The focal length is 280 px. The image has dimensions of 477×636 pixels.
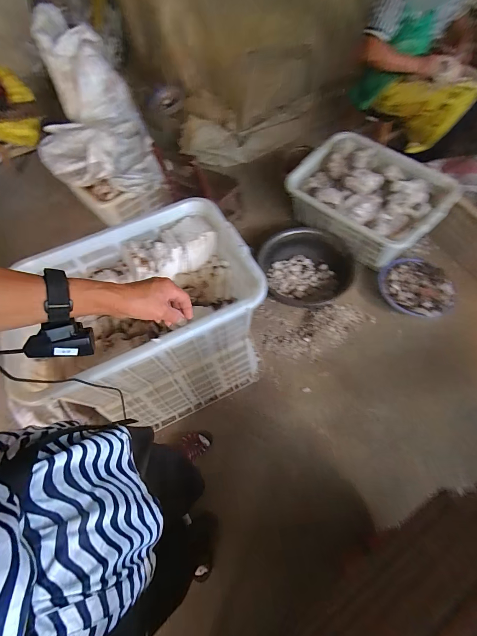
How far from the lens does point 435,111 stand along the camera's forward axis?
1.345 metres

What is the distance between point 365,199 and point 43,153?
5.313 feet

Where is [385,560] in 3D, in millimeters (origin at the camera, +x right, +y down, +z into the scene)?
(281, 463, 542)

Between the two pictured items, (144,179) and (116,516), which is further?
(144,179)

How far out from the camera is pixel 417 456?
100.7 cm

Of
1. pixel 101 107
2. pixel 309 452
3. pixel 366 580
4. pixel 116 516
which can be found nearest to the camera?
pixel 116 516

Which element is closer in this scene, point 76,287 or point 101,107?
point 76,287

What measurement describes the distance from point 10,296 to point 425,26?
6.107 feet

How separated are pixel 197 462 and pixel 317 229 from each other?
3.732 feet

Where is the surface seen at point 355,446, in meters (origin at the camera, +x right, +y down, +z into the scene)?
(0.420, 0.462, 1.017)

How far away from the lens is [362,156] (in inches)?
50.72

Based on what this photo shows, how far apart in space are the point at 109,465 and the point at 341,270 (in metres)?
1.230

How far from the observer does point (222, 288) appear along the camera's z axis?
0.876 m

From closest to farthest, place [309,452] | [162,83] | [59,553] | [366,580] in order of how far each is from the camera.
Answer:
[59,553]
[366,580]
[309,452]
[162,83]

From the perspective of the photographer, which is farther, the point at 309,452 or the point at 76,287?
the point at 309,452

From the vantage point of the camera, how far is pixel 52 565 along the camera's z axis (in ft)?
0.802

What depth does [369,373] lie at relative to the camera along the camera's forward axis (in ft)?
3.807

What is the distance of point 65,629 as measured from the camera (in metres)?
0.228

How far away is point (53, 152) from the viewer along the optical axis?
1.462 metres

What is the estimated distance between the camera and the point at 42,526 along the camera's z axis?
257 millimetres

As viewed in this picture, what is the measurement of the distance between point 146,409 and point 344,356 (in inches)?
31.57

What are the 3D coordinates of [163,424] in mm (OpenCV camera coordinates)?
(-285, 406, 1080)

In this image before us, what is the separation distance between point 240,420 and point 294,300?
0.575 meters
